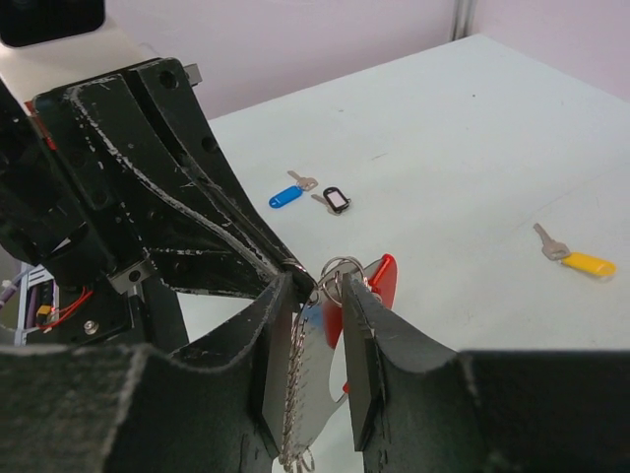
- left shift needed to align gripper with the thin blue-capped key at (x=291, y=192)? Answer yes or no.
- yes
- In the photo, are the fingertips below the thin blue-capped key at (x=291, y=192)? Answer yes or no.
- Yes.
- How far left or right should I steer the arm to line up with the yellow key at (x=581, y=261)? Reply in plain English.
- It comes to 26.5 centimeters right.
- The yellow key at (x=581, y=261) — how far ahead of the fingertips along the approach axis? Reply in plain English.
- Close to 14.3 centimeters.
